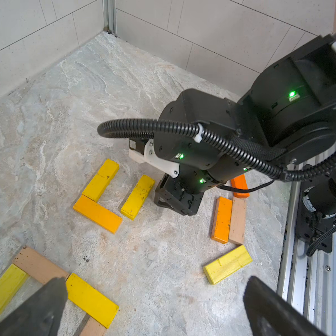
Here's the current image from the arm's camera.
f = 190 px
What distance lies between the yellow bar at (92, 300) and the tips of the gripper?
around 24.4 cm
